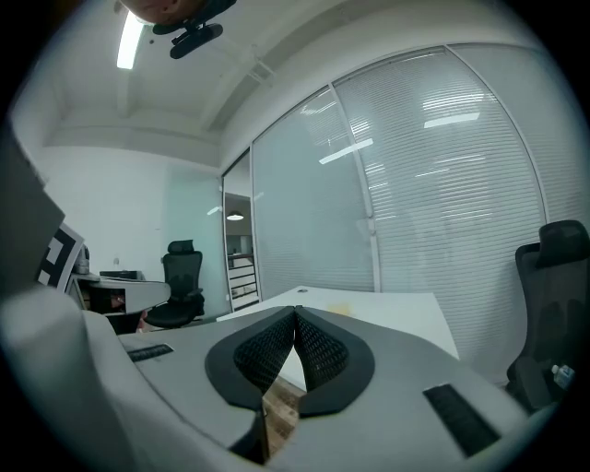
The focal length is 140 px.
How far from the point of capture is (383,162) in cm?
62.6

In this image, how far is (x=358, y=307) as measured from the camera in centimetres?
50.8

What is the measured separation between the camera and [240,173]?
2.025 metres

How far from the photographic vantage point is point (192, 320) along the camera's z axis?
2.939 ft

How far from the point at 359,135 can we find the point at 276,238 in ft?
3.160

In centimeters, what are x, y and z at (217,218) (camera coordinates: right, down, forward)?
(-117.6, -25.7, 193.6)

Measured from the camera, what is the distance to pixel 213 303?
5.490 feet

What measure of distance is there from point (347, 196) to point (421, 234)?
444 millimetres

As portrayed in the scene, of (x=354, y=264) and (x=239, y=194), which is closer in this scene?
(x=354, y=264)

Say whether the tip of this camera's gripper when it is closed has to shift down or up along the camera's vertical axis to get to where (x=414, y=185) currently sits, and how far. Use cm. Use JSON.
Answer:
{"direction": "up", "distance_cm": 29.4}

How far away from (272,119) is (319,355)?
1726 mm

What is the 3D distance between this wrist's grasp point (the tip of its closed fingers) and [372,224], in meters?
0.706

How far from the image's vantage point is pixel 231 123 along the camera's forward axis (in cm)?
196.2

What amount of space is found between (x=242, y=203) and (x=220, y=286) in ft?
5.285

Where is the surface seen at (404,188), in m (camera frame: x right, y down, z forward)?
(0.543, -0.231, 0.568)

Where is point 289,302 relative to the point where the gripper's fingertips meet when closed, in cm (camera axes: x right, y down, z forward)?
(-1.8, 28.6, 54.6)

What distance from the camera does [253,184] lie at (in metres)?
1.405

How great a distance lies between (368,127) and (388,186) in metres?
0.401

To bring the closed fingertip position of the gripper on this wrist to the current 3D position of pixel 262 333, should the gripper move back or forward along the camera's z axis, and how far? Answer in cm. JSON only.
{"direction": "back", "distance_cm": 3.3}

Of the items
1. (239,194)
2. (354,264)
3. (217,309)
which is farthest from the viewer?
(239,194)

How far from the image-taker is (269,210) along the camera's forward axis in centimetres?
122.6

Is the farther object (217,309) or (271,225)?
(217,309)

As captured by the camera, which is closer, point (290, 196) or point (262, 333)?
point (262, 333)

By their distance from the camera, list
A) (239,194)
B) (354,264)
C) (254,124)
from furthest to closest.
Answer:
1. (239,194)
2. (254,124)
3. (354,264)

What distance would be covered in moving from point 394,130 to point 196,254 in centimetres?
195.5

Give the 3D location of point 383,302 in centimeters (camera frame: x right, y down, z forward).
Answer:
(37.1, 28.6, 49.5)

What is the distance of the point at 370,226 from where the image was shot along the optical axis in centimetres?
67.5
